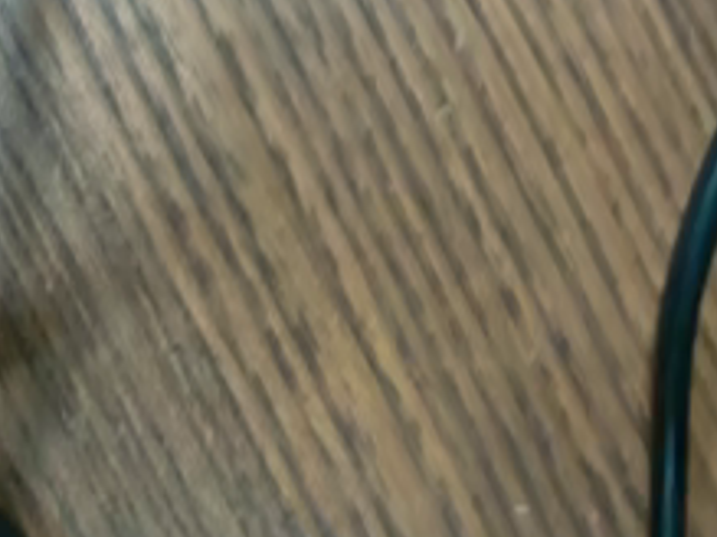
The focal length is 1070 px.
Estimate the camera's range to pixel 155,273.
I'd say 0.102 meters.
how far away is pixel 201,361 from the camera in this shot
It's about 0.103 meters away.
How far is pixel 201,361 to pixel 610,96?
Looks like 0.047 meters.
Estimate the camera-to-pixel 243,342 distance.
It's roughly 0.103 meters from the lens.
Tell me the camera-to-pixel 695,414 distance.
It's 0.107 meters away.
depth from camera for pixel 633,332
The depth is 0.106 meters.
